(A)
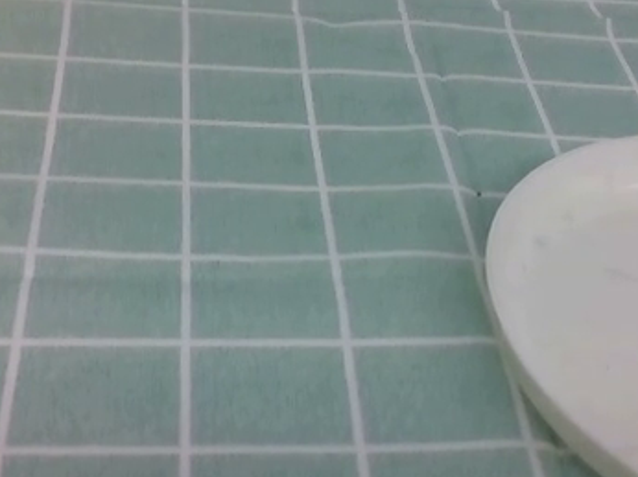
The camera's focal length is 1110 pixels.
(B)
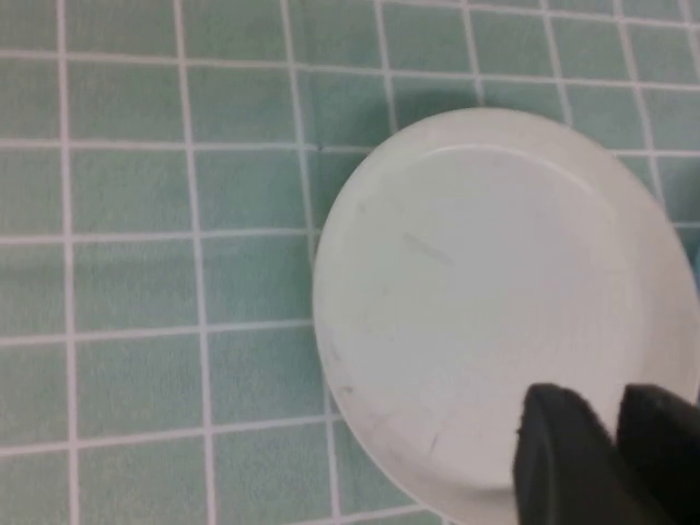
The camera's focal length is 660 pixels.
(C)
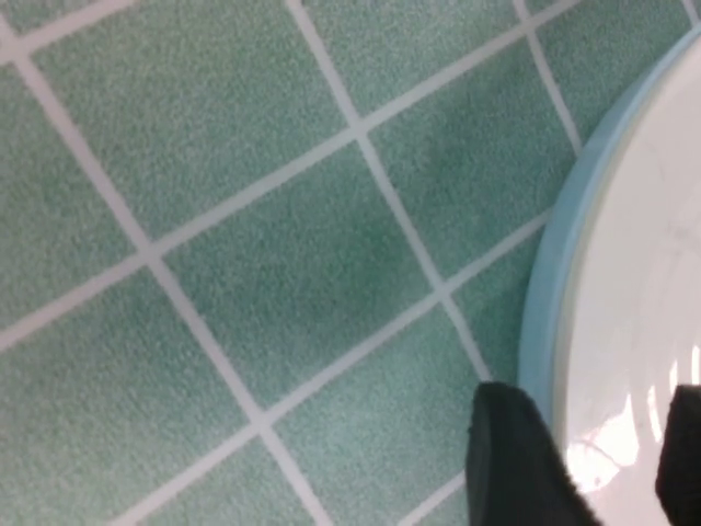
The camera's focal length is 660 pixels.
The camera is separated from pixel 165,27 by fourteen centimetres.
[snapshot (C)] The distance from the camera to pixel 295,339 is sixteen centimetres.
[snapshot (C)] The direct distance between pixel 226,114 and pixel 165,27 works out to two centimetres.
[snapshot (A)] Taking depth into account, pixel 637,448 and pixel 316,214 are fourteen centimetres apart.
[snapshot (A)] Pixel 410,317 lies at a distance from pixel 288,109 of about thirteen centimetres.
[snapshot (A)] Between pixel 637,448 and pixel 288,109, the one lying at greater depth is pixel 288,109.
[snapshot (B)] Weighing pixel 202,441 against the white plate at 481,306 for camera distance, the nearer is pixel 202,441.
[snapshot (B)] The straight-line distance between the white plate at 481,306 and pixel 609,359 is seven centimetres.
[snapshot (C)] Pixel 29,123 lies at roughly thirteen centimetres from the camera.
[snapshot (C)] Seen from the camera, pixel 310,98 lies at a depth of fifteen centimetres.
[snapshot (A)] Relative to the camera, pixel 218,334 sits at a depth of thirty-five centimetres.
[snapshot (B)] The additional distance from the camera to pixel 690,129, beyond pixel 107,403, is twelve centimetres.
